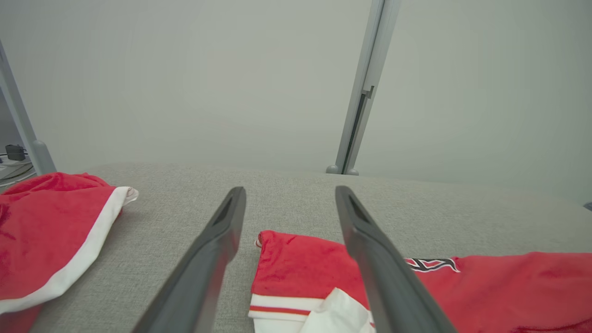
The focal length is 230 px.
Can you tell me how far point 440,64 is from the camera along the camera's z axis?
0.61 m

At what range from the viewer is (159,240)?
9.52 inches

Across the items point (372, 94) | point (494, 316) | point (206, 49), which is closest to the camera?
point (494, 316)

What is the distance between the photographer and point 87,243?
20.5cm

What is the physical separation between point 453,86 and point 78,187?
0.85 meters

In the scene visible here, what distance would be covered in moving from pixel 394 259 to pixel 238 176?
0.35 meters

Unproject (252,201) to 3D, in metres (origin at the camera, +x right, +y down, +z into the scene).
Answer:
(-0.061, 0.035, 0.323)

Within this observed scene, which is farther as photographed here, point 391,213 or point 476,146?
point 476,146

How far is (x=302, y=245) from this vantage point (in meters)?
0.21

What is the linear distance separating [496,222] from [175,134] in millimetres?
799

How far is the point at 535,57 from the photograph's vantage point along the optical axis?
595 mm

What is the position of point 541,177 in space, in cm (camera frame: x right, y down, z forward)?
(90.8, 0.0, 79.1)

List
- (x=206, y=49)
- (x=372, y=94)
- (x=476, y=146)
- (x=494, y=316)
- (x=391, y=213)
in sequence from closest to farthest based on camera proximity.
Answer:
(x=494, y=316) → (x=391, y=213) → (x=206, y=49) → (x=372, y=94) → (x=476, y=146)

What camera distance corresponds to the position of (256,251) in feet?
0.79

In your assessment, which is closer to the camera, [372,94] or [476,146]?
[372,94]

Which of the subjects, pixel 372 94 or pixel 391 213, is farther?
pixel 372 94

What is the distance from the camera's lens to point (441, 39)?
1.894ft

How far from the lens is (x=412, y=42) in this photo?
0.58 metres

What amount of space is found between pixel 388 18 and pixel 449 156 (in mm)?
471

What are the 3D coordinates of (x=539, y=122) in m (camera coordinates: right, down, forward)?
(0.783, -0.178, 0.688)

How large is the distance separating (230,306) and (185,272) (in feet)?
0.50

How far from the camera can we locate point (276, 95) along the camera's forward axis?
0.65 meters

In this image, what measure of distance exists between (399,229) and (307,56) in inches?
20.15
